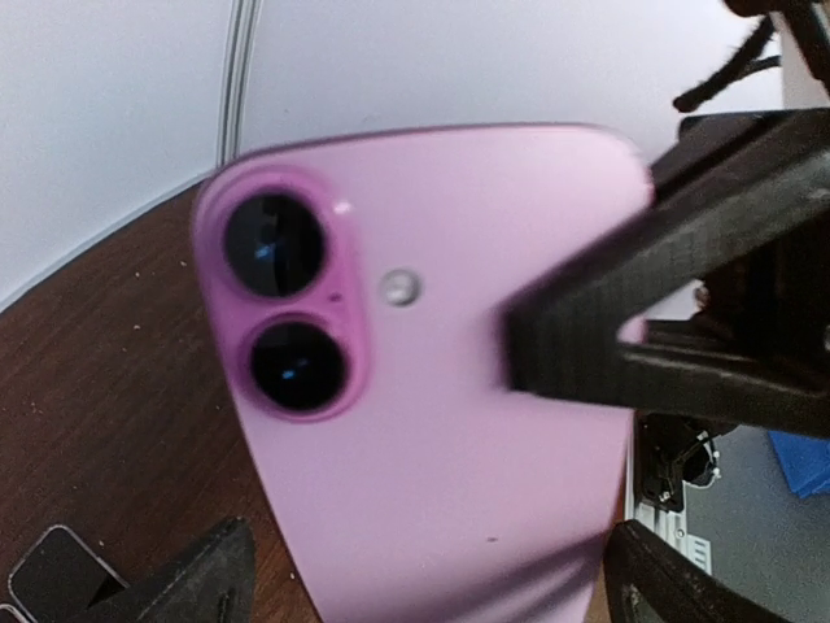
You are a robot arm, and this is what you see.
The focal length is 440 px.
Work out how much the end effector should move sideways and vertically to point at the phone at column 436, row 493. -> 1 millimetre right, 26 millimetres up
